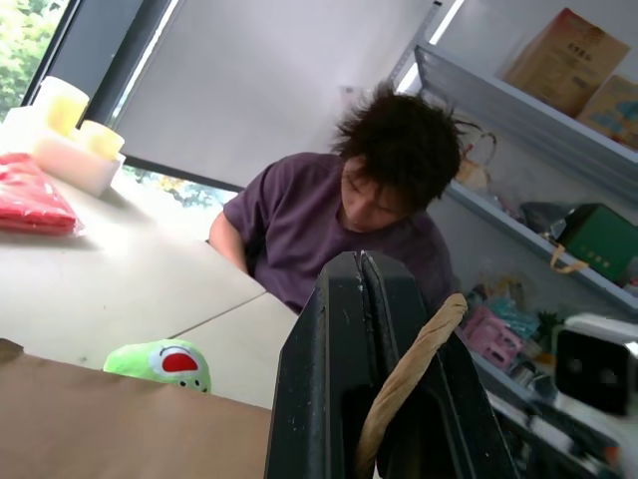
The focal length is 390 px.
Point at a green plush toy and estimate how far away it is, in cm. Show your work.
Pixel: (173, 361)
Edges: (116, 350), (207, 369)
Apparent span = sqrt((207 - 116)**2 + (369 - 350)**2) = 93 px
True span ~ 7.2 cm
Distance from the camera = focal length * true span / apparent span = 390 * 7.2 / 93 = 30.2 cm
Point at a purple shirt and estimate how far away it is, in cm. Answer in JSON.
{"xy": [286, 210], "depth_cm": 91.0}
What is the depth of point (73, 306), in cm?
36.2
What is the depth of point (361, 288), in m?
0.076
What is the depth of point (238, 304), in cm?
56.9
